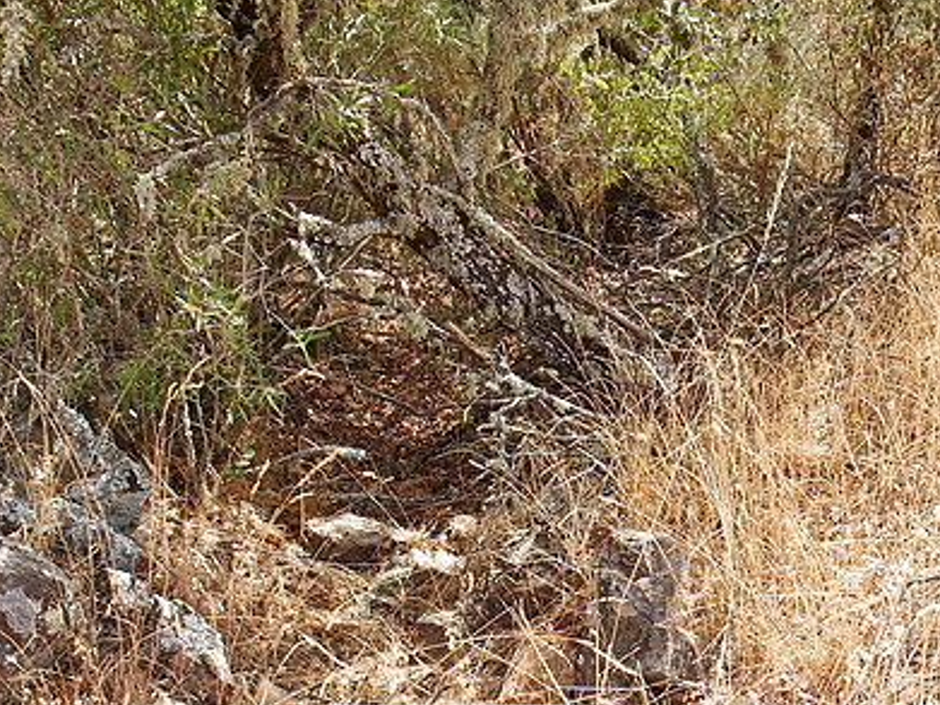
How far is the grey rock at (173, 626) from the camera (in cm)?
224.2
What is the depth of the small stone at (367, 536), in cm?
273.2
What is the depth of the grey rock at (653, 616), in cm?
216.4
